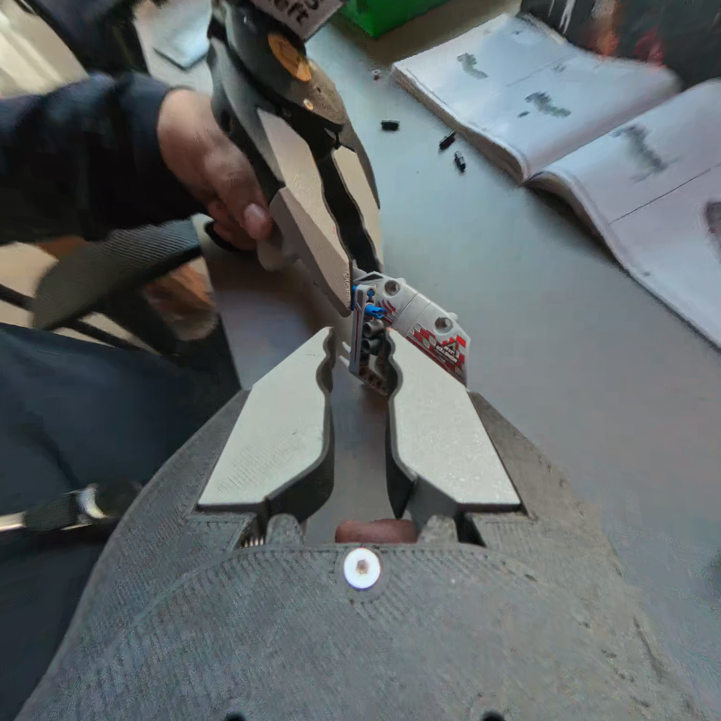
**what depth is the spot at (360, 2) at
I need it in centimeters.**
I'd say 29.6 centimeters.

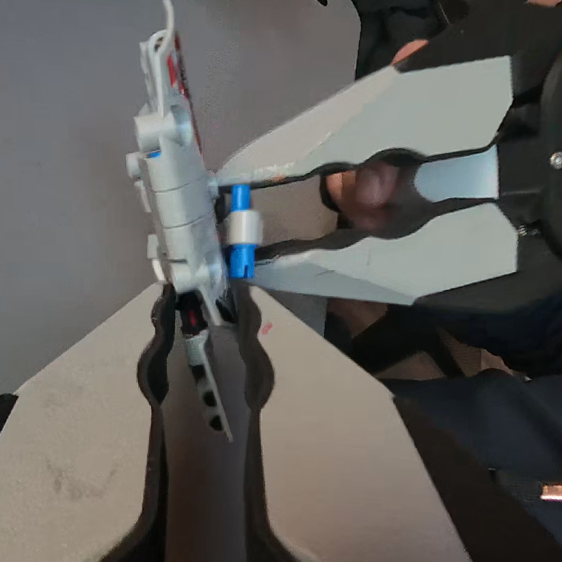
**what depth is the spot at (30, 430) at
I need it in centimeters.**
I'd say 8.0 centimeters.

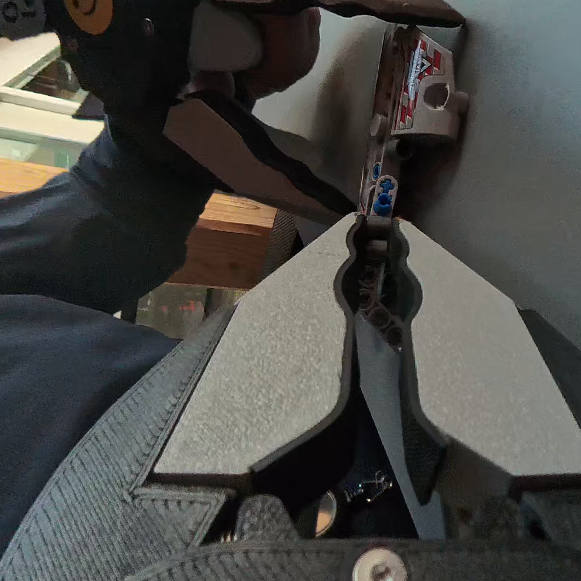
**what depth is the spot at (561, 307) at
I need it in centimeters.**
I'd say 9.5 centimeters.

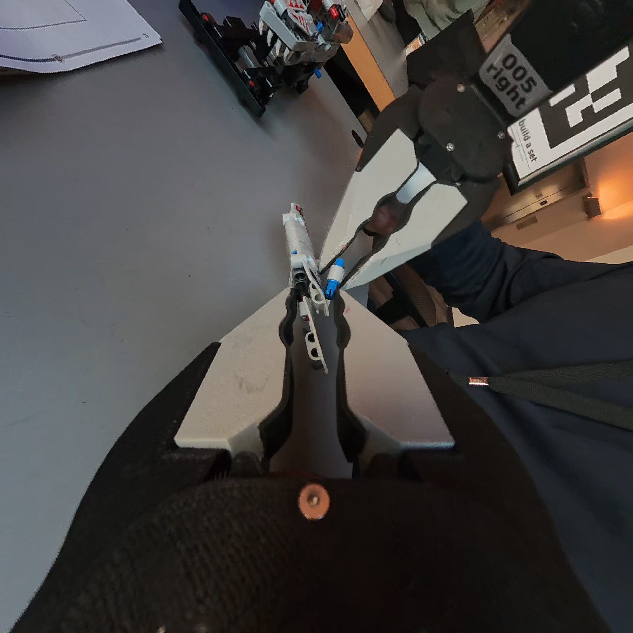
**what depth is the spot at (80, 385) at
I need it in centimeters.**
I'd say 9.5 centimeters.

